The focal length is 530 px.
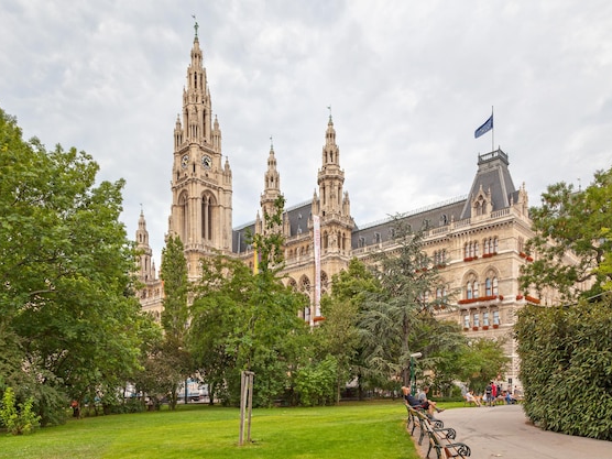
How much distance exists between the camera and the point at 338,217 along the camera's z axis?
61789 mm

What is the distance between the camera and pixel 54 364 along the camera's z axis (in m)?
21.6

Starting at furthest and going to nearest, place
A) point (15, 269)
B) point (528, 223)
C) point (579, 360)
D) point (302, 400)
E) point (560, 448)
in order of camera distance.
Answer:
point (528, 223) → point (302, 400) → point (15, 269) → point (579, 360) → point (560, 448)

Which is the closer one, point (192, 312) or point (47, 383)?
point (47, 383)

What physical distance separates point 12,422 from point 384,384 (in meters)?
19.5

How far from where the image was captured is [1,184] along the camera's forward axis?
57.9 ft

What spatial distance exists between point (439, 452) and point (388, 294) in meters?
23.3

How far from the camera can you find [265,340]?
13.9 meters

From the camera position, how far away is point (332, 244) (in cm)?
6077

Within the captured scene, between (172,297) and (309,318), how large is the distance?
26940 mm

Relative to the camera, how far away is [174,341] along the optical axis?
109ft

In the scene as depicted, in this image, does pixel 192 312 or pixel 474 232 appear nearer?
pixel 192 312

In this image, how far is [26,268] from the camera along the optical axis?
18.1 metres

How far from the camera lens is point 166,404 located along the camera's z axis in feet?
124

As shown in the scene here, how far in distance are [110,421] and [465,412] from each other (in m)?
14.6

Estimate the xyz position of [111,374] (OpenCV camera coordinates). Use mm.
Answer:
(-8462, 6334, 23317)

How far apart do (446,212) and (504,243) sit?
10.4 metres

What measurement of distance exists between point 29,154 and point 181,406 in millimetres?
21680

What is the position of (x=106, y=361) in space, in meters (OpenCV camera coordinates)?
(-7.56, 5.00, 20.27)

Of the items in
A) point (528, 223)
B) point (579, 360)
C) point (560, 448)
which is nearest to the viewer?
point (560, 448)

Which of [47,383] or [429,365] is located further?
[429,365]

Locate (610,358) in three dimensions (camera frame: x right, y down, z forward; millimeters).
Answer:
(7197, 3046, 12451)

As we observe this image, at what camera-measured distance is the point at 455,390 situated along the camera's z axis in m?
32.5
